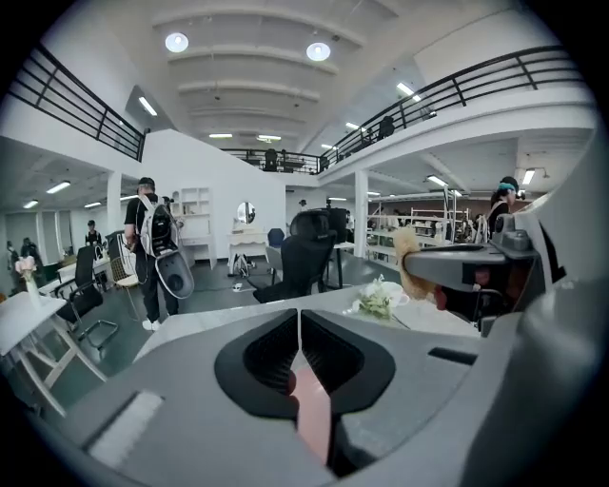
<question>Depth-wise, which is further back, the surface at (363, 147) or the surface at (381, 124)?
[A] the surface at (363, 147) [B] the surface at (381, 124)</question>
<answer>[A]</answer>
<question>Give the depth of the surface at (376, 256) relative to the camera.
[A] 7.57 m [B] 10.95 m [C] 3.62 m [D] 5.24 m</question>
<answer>[C]</answer>
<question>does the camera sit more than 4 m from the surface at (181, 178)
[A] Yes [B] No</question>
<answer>[B]</answer>
